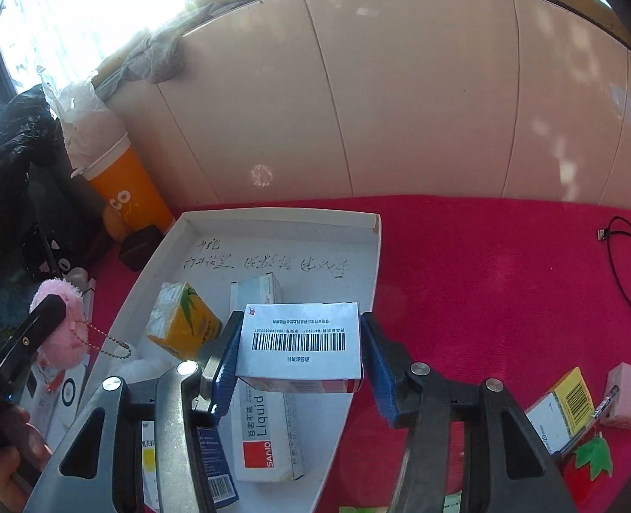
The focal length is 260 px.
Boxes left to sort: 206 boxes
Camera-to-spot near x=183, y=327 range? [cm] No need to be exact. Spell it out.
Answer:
Eighteen centimetres.
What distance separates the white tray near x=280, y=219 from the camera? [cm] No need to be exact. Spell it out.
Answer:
Twenty-eight centimetres.
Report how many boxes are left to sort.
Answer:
206 boxes
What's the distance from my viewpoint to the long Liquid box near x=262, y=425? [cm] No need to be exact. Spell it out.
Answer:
Fifteen centimetres.
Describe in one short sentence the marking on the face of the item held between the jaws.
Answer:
It has a black barcode with small printed text above it on a white background.
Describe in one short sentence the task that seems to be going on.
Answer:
A gripper is holding a small box over a white tray, apparently sorting boxes into or out of it.
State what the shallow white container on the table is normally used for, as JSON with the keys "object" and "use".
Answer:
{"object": "shallow white container", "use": "holding and organizing small items"}
